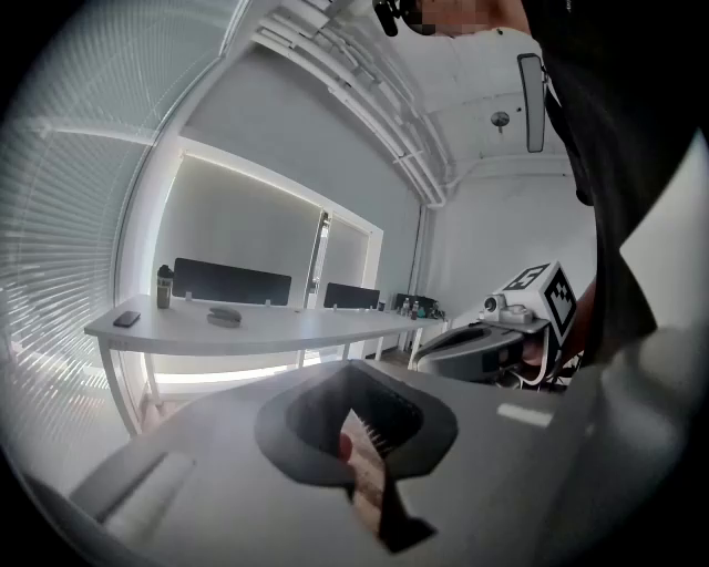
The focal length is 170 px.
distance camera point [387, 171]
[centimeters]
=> 217.4 cm
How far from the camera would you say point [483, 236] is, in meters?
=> 2.619 m
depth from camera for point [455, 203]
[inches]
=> 118.4 in
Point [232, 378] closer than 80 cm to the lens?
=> no
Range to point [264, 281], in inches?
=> 43.8 in
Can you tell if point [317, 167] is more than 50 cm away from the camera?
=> yes
